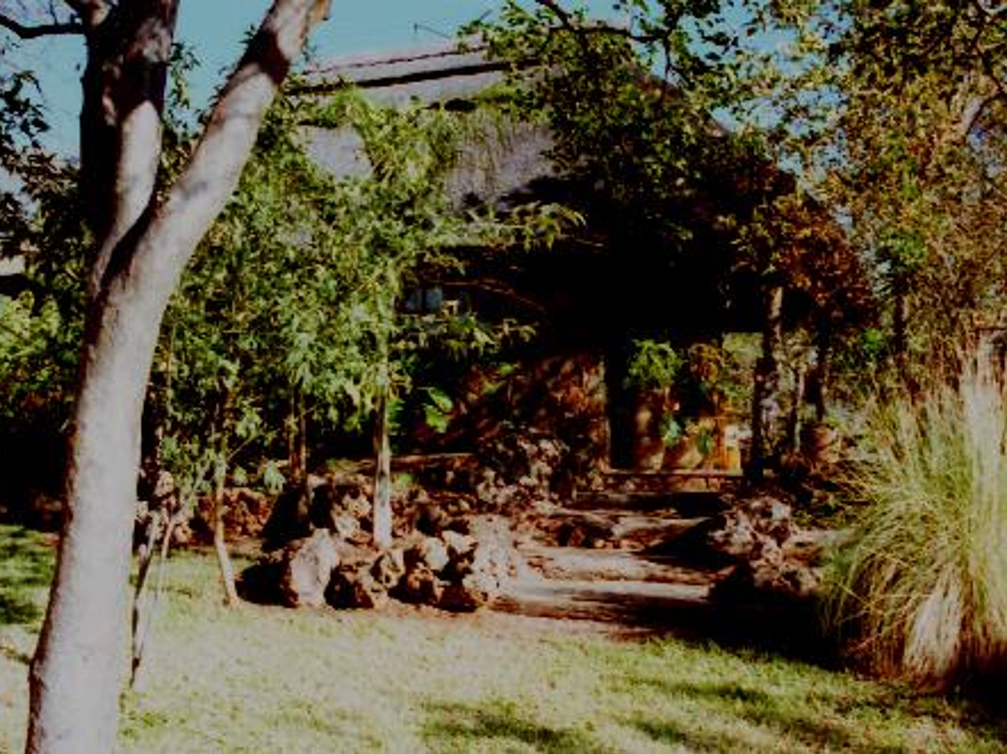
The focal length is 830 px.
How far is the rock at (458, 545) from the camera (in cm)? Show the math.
Edges: (442, 542), (476, 542)
Actual size ≈ 31.3 cm
Size in the image = 476 − 442 = 34 px
Depth = focal length × actual size / size in the image = 830 × 31.3 / 34 = 764.1 cm
